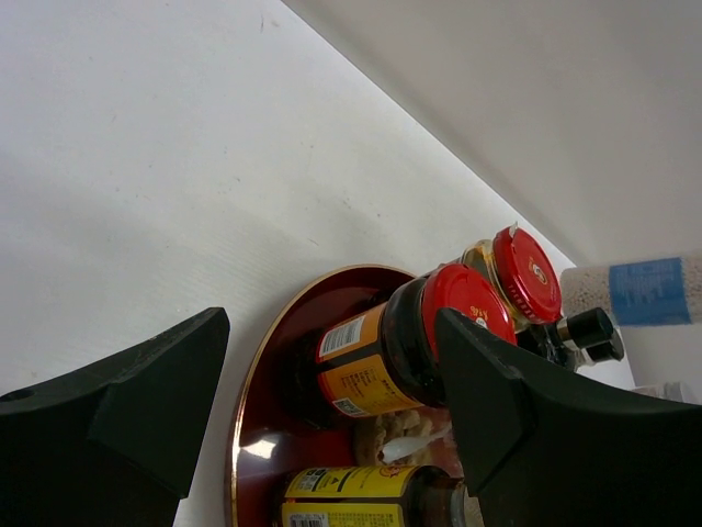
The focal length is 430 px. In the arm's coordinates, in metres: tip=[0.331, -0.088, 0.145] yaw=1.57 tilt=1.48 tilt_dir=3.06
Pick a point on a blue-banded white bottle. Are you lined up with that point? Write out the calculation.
Blue-banded white bottle: at (642, 291)
Where the gripper would land if lowered vertically: (175, 397)
Error right in the image ≈ 0.294 m
Error up in the image ≈ 0.102 m
Image right, in the arm's axes = (cos(yaw), sin(yaw)) = (cos(1.57), sin(1.57)) = (0.001, 1.000)
Image up, in the arm's axes = (-sin(yaw), cos(yaw)) = (-1.000, 0.001)
Move = error right × image right + error up × image up = 0.294 × (0.001, 1.000) + 0.102 × (-1.000, 0.001) = (-0.102, 0.294) m
Target = tip + move = (0.331, -0.088) + (-0.102, 0.294) = (0.229, 0.206) m
Distance to move = √((-0.102)² + 0.294²) = 0.311 m
Lined up (within 0.02 m)? 0.311 ≥ 0.02, so no
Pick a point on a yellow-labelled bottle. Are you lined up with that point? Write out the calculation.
Yellow-labelled bottle: at (351, 494)
Where the gripper would land if lowered vertically: (175, 397)
Error right in the image ≈ 0.068 m
Error up in the image ≈ -0.048 m
Image right, in the arm's axes = (cos(yaw), sin(yaw)) = (cos(1.57), sin(1.57)) = (0.001, 1.000)
Image up, in the arm's axes = (-sin(yaw), cos(yaw)) = (-1.000, 0.001)
Move = error right × image right + error up × image up = 0.068 × (0.001, 1.000) + (-0.048) × (-1.000, 0.001) = (0.048, 0.068) m
Target = tip + move = (0.331, -0.088) + (0.048, 0.068) = (0.379, -0.020) m
Distance to move = √(0.048² + 0.068²) = 0.083 m
Lined up (within 0.02 m)? 0.083 ≥ 0.02, so no
